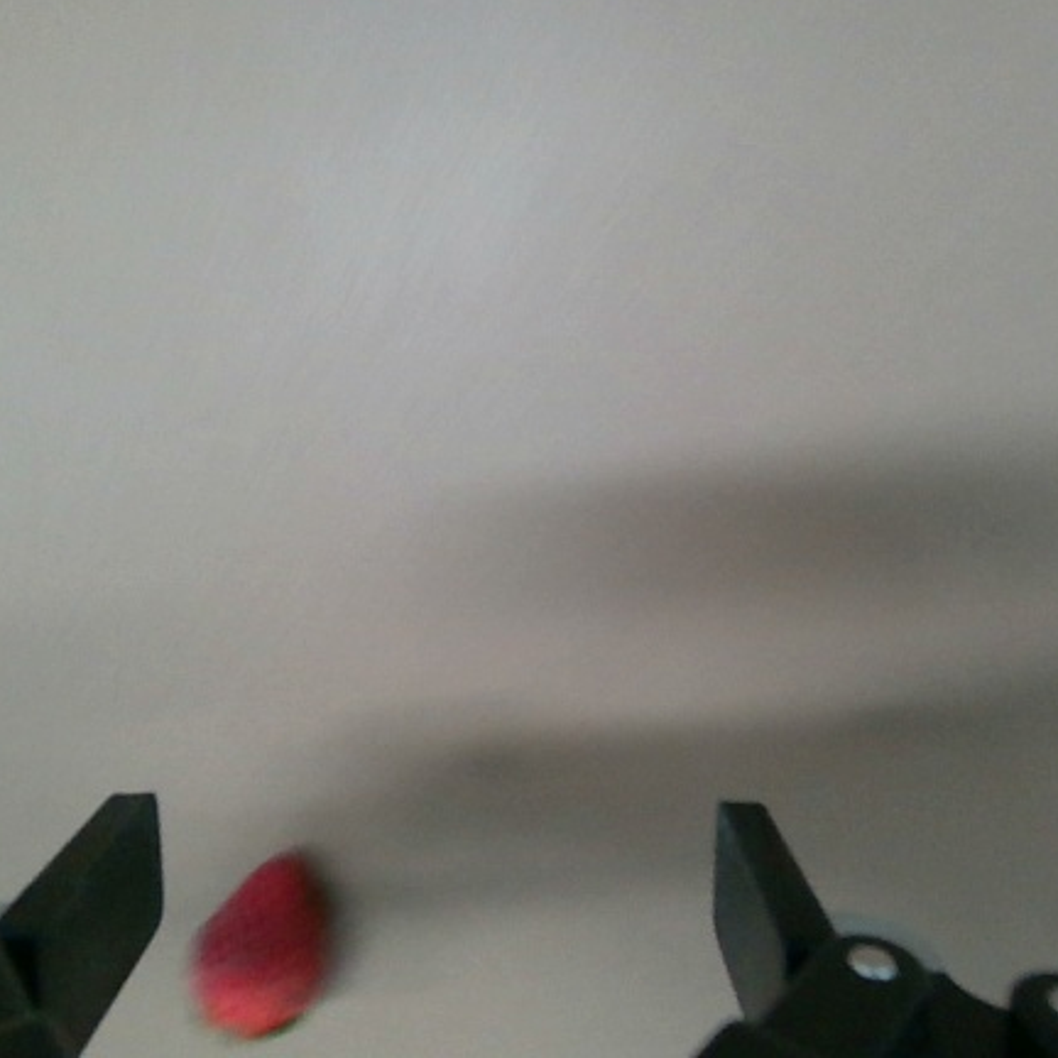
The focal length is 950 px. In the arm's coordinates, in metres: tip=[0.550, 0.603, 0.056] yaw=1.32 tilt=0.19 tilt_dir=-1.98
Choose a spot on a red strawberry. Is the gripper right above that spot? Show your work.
Red strawberry: at (260, 961)
Going straight down, the gripper lands at: (506, 707)
Gap right in the image ≈ -0.055 m
Gap up in the image ≈ -0.059 m
Image right, in the arm's axes = (cos(yaw), sin(yaw)) = (cos(1.32), sin(1.32)) = (0.248, 0.969)
Image up, in the arm's axes = (-sin(yaw), cos(yaw)) = (-0.969, 0.248)
Move = gap right * image right + gap up * image up = -0.055 * (0.248, 0.969) + (-0.059) * (-0.969, 0.248) = (0.044, -0.068) m
Target = tip + move = (0.550, 0.603) + (0.044, -0.068) = (0.594, 0.535) m
Length of the move = sqrt(0.044^2 + (-0.068)^2) = 0.081 m
Lined up (within 0.02 m)? 0.081 >= 0.02, so no
